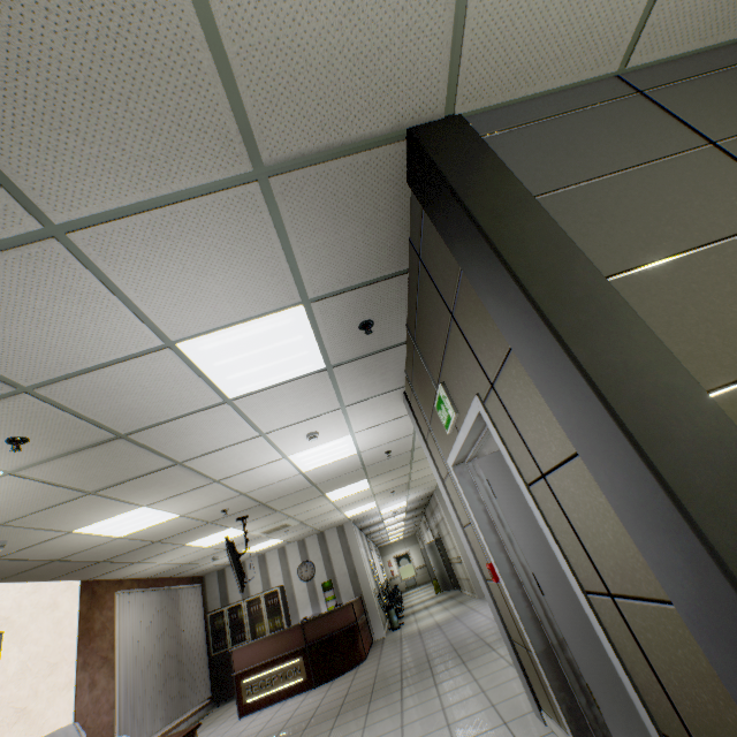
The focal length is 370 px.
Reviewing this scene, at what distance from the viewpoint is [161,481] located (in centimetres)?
456

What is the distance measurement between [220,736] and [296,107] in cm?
969

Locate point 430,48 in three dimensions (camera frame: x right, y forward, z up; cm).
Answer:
(27, 161, 140)

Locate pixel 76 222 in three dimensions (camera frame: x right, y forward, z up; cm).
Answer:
(-139, 175, 69)

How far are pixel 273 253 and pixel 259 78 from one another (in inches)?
35.3

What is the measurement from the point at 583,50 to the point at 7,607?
9.50 metres

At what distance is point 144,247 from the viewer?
1944 mm

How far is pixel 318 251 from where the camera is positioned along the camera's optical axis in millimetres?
2346

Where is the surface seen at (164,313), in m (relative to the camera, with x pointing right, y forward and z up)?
(-1.31, 2.36, 0.35)

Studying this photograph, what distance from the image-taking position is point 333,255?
241 centimetres

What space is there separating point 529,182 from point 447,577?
17.5 metres

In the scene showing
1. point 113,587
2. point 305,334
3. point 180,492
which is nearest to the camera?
point 305,334

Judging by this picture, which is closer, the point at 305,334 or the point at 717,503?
the point at 717,503

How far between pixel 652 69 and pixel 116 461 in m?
5.17

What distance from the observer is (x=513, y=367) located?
166 cm

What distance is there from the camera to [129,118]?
147cm

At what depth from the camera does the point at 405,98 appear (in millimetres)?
1749

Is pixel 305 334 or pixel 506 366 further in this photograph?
pixel 305 334

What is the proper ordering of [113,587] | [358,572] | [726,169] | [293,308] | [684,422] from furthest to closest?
[358,572], [113,587], [293,308], [726,169], [684,422]

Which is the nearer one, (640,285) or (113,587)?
(640,285)

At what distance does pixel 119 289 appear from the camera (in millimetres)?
2123

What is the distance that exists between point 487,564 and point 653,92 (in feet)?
11.2

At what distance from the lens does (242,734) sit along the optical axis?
20.8 feet
